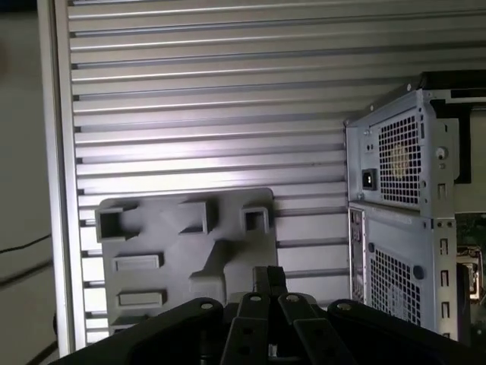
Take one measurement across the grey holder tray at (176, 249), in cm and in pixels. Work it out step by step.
Actual size ≈ 21.4 cm
Edge pixels: (104, 266), (275, 254)
Apparent size = sqrt((275 - 104)^2 + (266 - 254)^2) = 171 px
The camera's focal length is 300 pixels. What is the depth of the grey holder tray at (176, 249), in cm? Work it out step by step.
Depth = focal length * actual size / apparent size = 300 * 21.4 / 171 = 37.5 cm
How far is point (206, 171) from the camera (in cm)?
37.5
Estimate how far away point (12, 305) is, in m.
1.19
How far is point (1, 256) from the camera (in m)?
1.18
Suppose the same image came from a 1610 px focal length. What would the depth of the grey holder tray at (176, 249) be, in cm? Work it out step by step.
Depth = focal length * actual size / apparent size = 1610 * 21.4 / 171 = 201.5 cm
